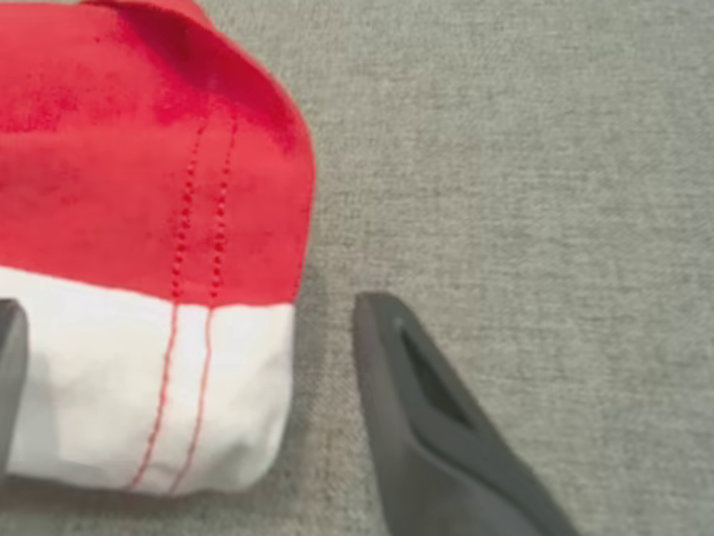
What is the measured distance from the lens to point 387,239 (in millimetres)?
159

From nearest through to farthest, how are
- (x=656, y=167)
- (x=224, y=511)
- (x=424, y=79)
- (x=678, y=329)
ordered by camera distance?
(x=224, y=511) → (x=678, y=329) → (x=656, y=167) → (x=424, y=79)

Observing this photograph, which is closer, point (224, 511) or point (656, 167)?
point (224, 511)

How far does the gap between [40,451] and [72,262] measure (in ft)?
0.09

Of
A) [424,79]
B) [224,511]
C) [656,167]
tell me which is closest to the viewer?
[224,511]

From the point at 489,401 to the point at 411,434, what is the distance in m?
0.05

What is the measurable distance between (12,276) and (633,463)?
0.306 feet

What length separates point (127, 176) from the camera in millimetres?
120

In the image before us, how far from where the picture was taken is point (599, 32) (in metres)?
0.21

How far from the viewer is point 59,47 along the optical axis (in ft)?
0.44

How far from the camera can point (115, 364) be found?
10.9cm

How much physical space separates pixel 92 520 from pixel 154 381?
2.6 centimetres

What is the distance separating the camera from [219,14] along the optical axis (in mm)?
222

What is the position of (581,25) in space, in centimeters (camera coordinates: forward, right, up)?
(21.5, 5.2, 5.8)

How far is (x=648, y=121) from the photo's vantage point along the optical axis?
0.606ft

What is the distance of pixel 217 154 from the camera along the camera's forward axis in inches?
4.88

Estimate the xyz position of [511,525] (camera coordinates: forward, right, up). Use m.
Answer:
(0.079, 0.013, -0.023)

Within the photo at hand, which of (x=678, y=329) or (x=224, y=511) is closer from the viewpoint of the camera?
(x=224, y=511)

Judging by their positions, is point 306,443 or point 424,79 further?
point 424,79

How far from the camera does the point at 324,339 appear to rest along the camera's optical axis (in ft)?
0.47

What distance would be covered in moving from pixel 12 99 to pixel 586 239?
0.341 feet

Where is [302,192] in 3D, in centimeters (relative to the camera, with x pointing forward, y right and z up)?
(12.4, -0.8, 1.1)

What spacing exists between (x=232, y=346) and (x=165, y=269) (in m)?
0.01
